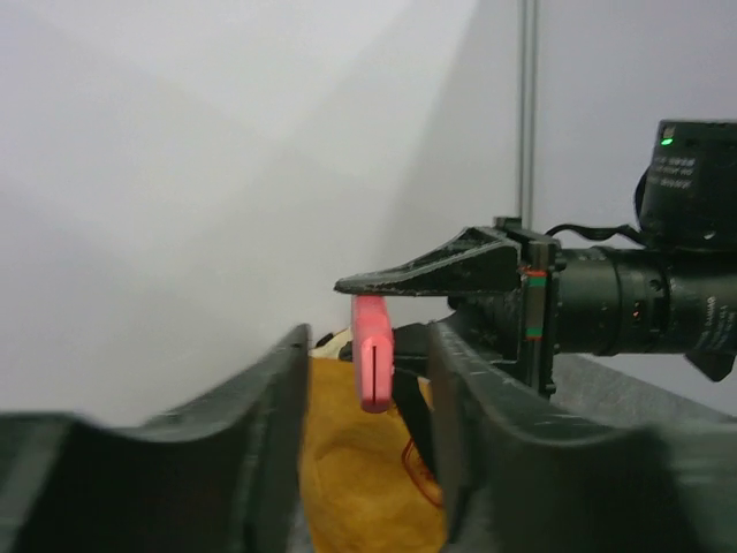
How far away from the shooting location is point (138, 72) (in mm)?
531

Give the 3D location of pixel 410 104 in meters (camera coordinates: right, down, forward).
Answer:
(0.061, -0.300, 0.779)

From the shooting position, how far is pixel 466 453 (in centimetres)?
9.3

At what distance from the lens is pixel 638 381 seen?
87.1cm

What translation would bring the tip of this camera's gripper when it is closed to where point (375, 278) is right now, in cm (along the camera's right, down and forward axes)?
(0.2, -1.9, 5.3)

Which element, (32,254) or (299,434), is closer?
(299,434)

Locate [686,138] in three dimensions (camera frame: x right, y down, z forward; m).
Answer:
(0.143, -0.064, 0.205)

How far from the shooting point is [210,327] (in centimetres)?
65.7

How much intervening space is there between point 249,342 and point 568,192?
0.70 metres

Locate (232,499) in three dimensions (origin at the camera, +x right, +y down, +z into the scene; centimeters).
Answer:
(-2.2, 3.4, 6.8)

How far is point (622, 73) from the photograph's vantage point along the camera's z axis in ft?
2.56

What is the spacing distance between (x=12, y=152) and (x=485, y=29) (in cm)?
77.0

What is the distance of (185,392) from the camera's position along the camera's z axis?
2.151 feet

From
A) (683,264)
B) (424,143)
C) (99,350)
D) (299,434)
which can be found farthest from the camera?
(424,143)

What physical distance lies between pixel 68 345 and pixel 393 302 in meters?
0.52

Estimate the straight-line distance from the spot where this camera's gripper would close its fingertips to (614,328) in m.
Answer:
0.14

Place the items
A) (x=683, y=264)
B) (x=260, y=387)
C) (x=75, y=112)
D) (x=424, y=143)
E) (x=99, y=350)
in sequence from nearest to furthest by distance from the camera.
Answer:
(x=260, y=387)
(x=683, y=264)
(x=75, y=112)
(x=99, y=350)
(x=424, y=143)

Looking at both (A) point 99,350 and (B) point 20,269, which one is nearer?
(B) point 20,269

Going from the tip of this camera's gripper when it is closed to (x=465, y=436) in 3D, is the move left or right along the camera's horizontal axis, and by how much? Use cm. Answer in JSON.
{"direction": "right", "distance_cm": 2.1}

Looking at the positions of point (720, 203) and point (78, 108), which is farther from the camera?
point (78, 108)

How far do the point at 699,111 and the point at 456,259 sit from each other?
2.451ft

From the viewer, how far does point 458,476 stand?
102mm

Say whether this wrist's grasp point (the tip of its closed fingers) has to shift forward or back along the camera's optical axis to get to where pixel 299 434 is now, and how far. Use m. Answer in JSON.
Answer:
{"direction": "back", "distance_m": 0.020}

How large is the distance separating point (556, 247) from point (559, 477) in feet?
0.55

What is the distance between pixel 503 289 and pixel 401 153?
0.64 metres

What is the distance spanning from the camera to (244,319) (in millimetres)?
687

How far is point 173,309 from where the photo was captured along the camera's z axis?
62.0cm
